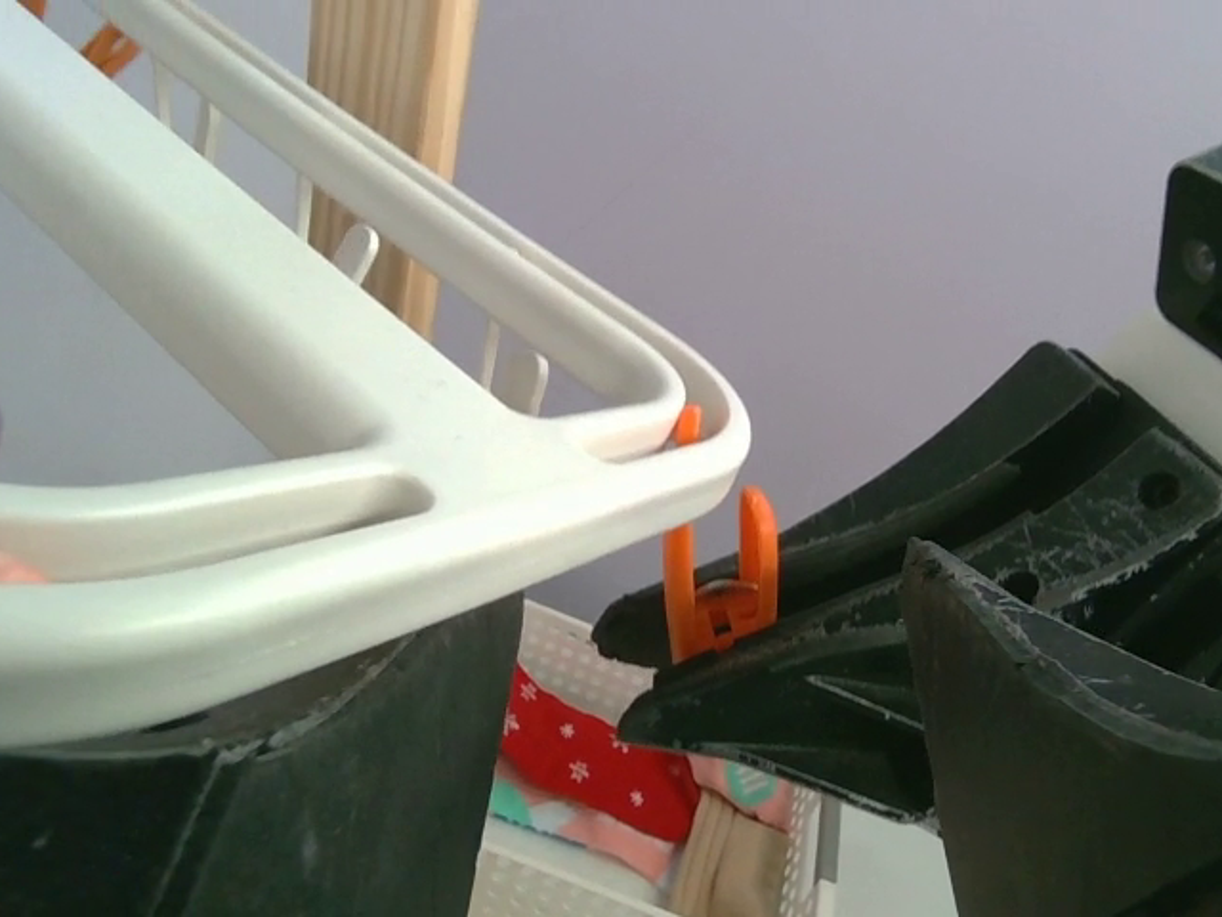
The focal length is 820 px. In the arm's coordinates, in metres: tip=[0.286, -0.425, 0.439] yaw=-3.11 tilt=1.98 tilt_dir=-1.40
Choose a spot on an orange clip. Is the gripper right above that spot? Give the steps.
Orange clip: pixel (718, 612)
Where the gripper would land: (666, 679)
Gap right in the image ≈ 0.007 m
Gap up in the image ≈ 0.009 m
Image right, in the arm's axes = (cos(yaw), sin(yaw)) = (cos(-3.11), sin(-3.11)) = (-1.000, -0.032)
Image up, in the arm's axes = (-sin(yaw), cos(yaw)) = (0.032, -1.000)
Move = gap right * image right + gap up * image up = 0.007 * (-1.000, -0.032) + 0.009 * (0.032, -1.000) = (-0.007, -0.009) m
Goal = tip + move = (0.286, -0.425) + (-0.007, -0.009) = (0.279, -0.434) m
Distance to move = sqrt((-0.007)^2 + (-0.009)^2) = 0.011 m
Lined up (within 0.02 m)? 0.011 < 0.02, so yes
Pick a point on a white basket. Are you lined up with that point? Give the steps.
White basket: pixel (539, 877)
Where the gripper would land: (666, 679)
Gap right in the image ≈ 0.006 m (as if seen from straight overhead; perspective puts the point's pixel left of the landing spot)
Gap up in the image ≈ 0.200 m (as if seen from straight overhead; perspective puts the point's pixel below the landing spot)
Image right, in the arm's axes = (cos(yaw), sin(yaw)) = (cos(-3.11), sin(-3.11)) = (-1.000, -0.032)
Image up, in the arm's axes = (-sin(yaw), cos(yaw)) = (0.032, -1.000)
Move = gap right * image right + gap up * image up = 0.006 * (-1.000, -0.032) + 0.200 * (0.032, -1.000) = (0.000, -0.200) m
Goal = tip + move = (0.286, -0.425) + (0.000, -0.200) = (0.286, -0.625) m
Distance to move = sqrt(0.000^2 + (-0.200)^2) = 0.200 m
Lined up (within 0.02 m)? 0.200 >= 0.02, so no
